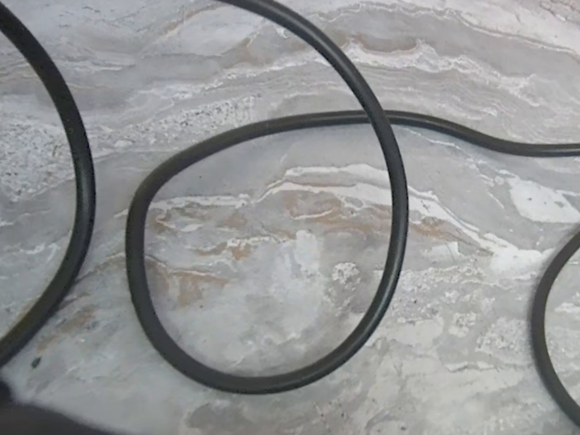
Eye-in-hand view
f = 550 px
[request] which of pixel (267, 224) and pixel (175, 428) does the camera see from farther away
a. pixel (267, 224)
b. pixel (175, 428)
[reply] a
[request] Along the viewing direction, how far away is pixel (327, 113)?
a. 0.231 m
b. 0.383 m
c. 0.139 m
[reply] a
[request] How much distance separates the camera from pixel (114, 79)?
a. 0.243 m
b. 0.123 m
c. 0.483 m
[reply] a
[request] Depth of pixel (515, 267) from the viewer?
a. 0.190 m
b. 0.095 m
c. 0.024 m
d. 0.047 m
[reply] a
